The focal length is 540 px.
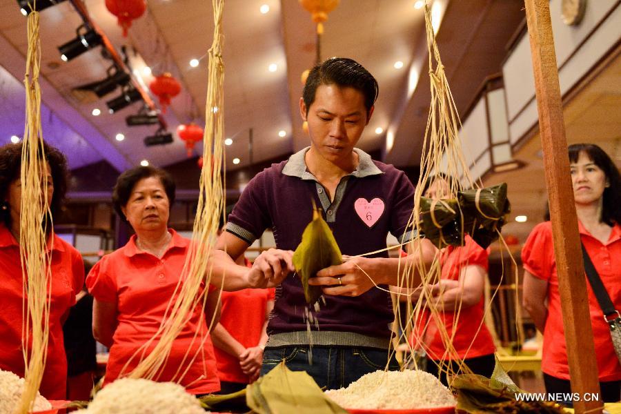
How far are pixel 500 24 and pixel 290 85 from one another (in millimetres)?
3434

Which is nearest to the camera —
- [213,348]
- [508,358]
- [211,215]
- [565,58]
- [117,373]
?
[211,215]

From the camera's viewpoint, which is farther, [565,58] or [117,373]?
[565,58]

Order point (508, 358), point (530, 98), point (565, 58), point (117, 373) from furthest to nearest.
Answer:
1. point (530, 98)
2. point (565, 58)
3. point (508, 358)
4. point (117, 373)

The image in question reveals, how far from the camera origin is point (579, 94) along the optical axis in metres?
4.78

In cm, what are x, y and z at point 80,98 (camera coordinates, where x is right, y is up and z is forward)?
(-320, 151, 746)

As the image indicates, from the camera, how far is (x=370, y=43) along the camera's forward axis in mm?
7973

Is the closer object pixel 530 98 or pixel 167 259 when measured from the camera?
pixel 167 259

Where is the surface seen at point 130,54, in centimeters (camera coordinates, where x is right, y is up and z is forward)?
(-237, 200, 706)

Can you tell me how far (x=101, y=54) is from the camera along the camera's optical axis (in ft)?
21.2

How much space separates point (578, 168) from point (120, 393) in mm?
1775

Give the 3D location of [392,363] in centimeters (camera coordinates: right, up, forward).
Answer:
(18, -33, 114)

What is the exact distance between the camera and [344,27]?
7.36m

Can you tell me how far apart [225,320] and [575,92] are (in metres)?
3.99

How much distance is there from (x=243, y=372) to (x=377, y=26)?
20.9 ft

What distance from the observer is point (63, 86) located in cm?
734

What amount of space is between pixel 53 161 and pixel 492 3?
5.93m

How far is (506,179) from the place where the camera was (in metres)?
7.49

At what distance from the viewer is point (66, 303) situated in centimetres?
160

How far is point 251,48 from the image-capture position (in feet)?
25.7

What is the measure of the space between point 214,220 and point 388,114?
10362 millimetres

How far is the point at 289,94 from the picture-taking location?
32.1ft

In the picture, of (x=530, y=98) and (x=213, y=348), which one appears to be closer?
(x=213, y=348)
